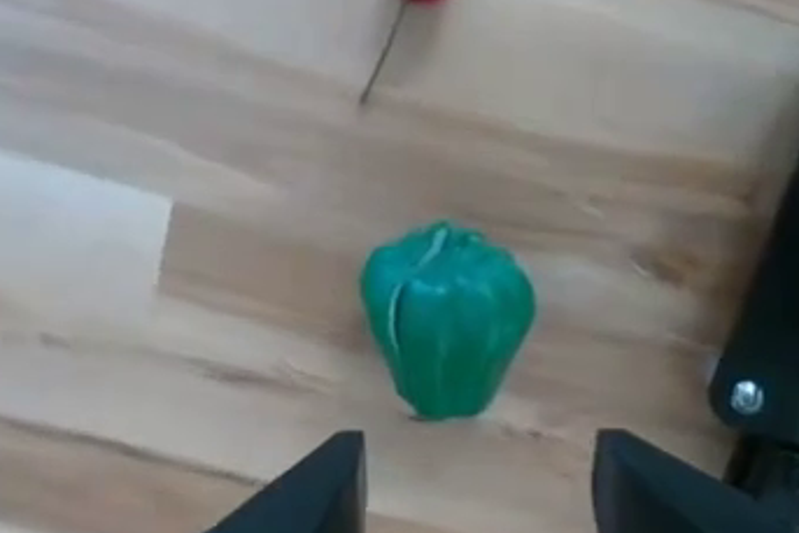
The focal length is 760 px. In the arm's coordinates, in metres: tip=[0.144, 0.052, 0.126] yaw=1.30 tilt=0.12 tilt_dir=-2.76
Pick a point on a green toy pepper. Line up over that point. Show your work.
Green toy pepper: pixel (446, 287)
Spot straight below the gripper: (481, 309)
Error right in the picture ≈ -0.009 m
Error up in the picture ≈ 0.006 m
Picture right, in the arm's axes = (cos(yaw), sin(yaw)) = (cos(1.30), sin(1.30)) = (0.267, 0.964)
Picture up, in the arm's axes = (-sin(yaw), cos(yaw)) = (-0.964, 0.267)
Move = error right × picture right + error up × picture up = -0.009 × (0.267, 0.964) + 0.006 × (-0.964, 0.267) = (-0.008, -0.007) m
New position = tip + move = (0.144, 0.052) + (-0.008, -0.007) = (0.136, 0.045) m
Distance to move = √((-0.008)² + (-0.007)²) = 0.011 m
Lined up before the move (within 0.02 m)? 0.011 < 0.02, so yes
